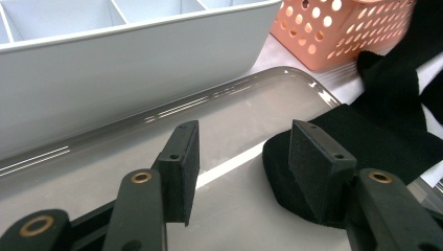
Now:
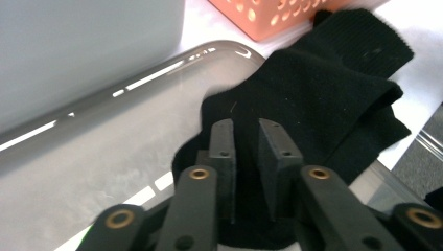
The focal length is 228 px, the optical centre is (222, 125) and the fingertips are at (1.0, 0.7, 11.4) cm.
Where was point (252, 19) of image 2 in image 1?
[312, 52]
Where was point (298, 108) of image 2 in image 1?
[343, 120]
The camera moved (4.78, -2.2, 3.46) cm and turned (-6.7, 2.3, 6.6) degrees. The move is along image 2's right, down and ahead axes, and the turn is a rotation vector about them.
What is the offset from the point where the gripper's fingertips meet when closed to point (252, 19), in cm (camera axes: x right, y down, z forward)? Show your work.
Match in image 1: (312, 52)
Lens distortion: small
Without the rotation = (312, 52) rotated by (6.7, -2.3, -6.6) degrees = (295, 13)
Parallax in x = 295 - 252 = 43 px
Pixels from centre = 295 - 222 = 73 px
Depth = (focal length · move right - pixels from centre · move ahead) / parallax = (228 · 4.78 - 73 · 3.46) / 43 = (1089.84 - 252.58) / 43 = 837.26 / 43 = 19.5 cm
Right of the camera = (x - centre x) · depth / focal length = (252 - 222) · 19.5 / 228 = 2.6 cm
Down from the camera = (y - centre y) · depth / focal length = (19 - 125) · 19.5 / 228 = -9.1 cm
From the fingertips = (right, down, depth) - fingertips = (2.6, -9.1, 19.5) - (1.0, 0.7, 11.4) = (1.6, -9.8, 8.1) cm
Would the fingertips close on that exact spot? no
